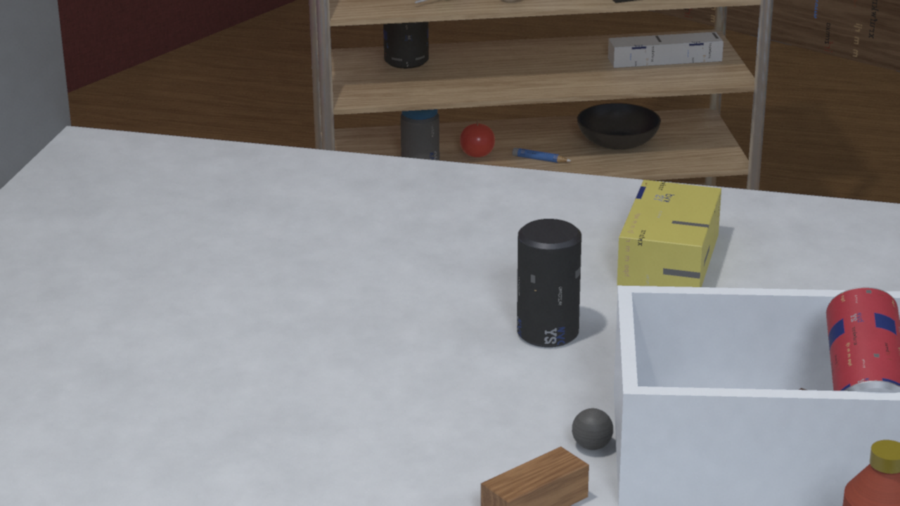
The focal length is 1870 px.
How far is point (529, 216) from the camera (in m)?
2.23
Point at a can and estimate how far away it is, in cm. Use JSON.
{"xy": [864, 341], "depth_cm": 167.7}
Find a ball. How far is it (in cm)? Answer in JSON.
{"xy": [592, 429], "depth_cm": 176.1}
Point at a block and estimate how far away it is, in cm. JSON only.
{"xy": [540, 482], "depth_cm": 167.1}
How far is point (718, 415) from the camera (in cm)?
165.3
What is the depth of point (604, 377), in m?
1.90
